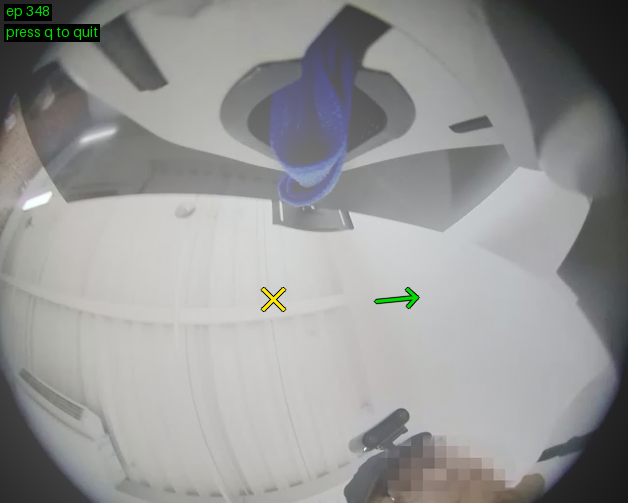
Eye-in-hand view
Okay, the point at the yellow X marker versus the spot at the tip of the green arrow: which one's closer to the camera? The spot at the tip of the green arrow
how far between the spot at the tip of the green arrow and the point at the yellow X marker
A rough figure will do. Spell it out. Forty-five inches
